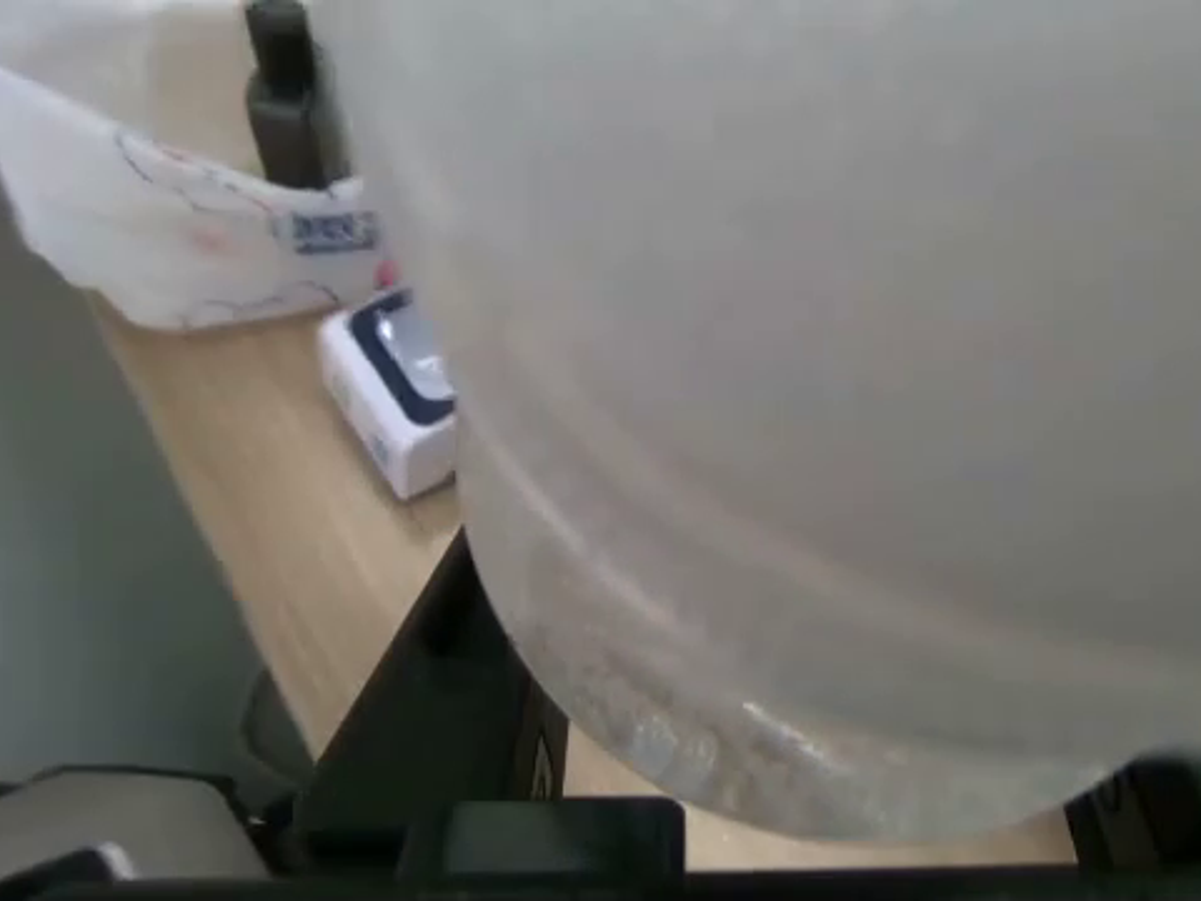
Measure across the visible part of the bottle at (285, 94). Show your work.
Physical size ≈ 3.7 cm
Edge pixels: (248, 105), (318, 86)
Size in pixels = √((318 - 248)² + (105 - 86)²) = 73 px
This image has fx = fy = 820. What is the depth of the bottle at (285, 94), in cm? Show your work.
Distance = focal length × physical size / size in pixels = 820 × 3.7 / 73 = 41.6 cm
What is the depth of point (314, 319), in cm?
47.5
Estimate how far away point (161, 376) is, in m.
0.435
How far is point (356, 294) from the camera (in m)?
0.464
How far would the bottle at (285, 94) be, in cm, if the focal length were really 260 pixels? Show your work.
Distance = focal length × physical size / size in pixels = 260 × 3.7 / 73 = 13.2 cm
